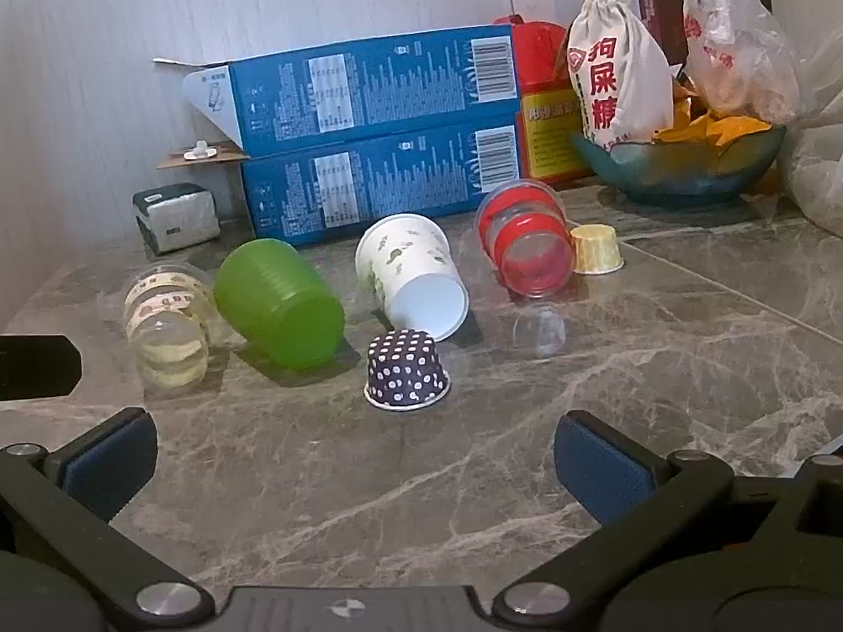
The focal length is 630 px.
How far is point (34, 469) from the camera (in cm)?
8.7
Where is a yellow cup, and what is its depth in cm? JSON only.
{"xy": [596, 247], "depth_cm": 45.0}
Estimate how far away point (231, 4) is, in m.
0.797
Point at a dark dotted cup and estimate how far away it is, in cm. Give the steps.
Position in the image: (405, 369)
Edges: (407, 328), (407, 411)
Size in the image = 411 - 328 = 83 px
Actual size ≈ 4.7 cm
Depth = focal length * actual size / size in the image = 630 * 4.7 / 83 = 35.7 cm
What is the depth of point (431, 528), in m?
0.239
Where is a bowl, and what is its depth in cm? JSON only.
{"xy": [675, 163], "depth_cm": 51.4}
